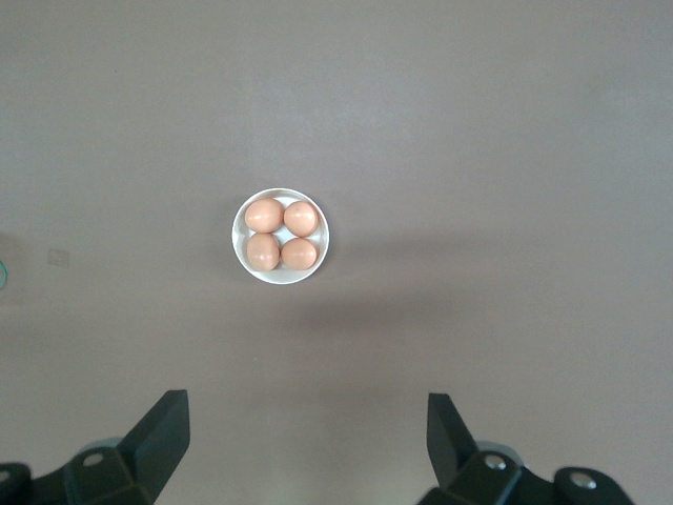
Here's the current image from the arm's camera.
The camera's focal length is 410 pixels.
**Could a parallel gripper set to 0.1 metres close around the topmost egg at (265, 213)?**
Yes

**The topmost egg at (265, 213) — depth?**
19.4 inches

